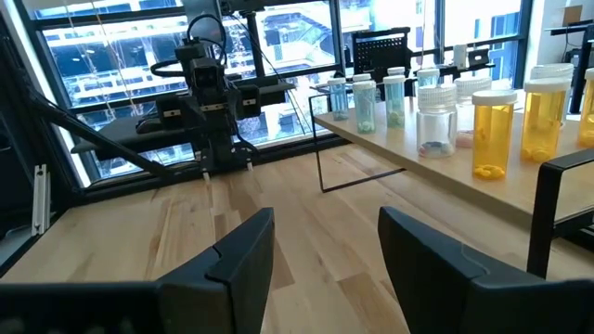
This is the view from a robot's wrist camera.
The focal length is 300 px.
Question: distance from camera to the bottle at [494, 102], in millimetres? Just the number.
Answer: 201

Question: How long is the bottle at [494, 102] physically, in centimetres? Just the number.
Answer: 6.3

